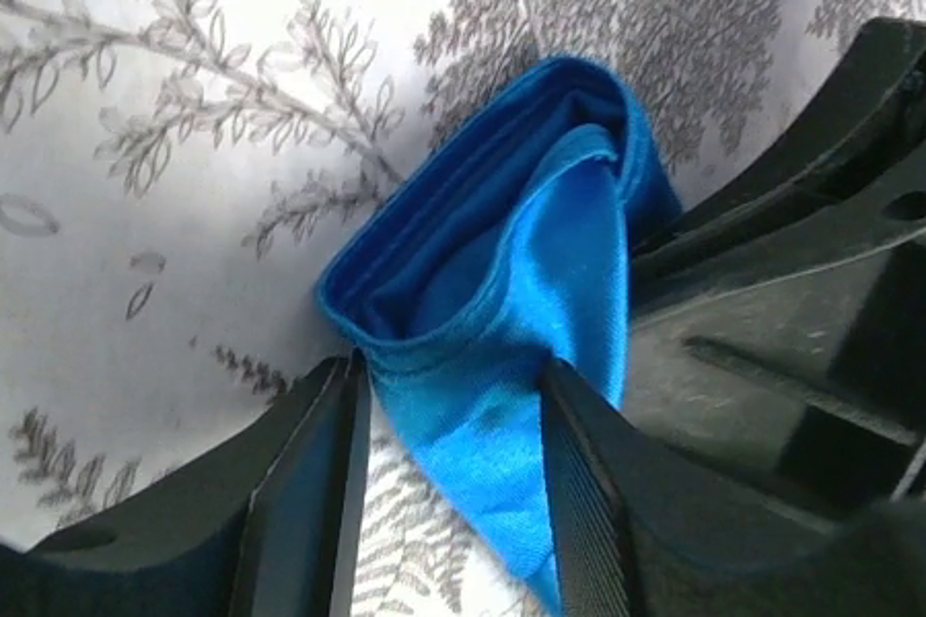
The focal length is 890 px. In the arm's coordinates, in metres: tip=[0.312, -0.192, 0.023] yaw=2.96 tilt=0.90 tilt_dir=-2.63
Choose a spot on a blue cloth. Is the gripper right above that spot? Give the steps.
Blue cloth: pixel (470, 288)
Spot straight below the gripper: (445, 367)
Offset right in the picture ≈ 0.004 m
Offset up in the picture ≈ 0.014 m
Picture right, in the arm's axes = (cos(yaw), sin(yaw)) = (cos(2.96), sin(2.96)) = (-0.984, 0.181)
Picture up, in the arm's axes = (-sin(yaw), cos(yaw)) = (-0.181, -0.984)
Move = offset right × picture right + offset up × picture up = 0.004 × (-0.984, 0.181) + 0.014 × (-0.181, -0.984) = (-0.006, -0.013) m
Goal = tip + move = (0.312, -0.192) + (-0.006, -0.013) = (0.306, -0.205) m
Distance to move = √((-0.006)² + (-0.013)²) = 0.014 m
Lined up (within 0.02 m)? 0.014 < 0.02, so yes
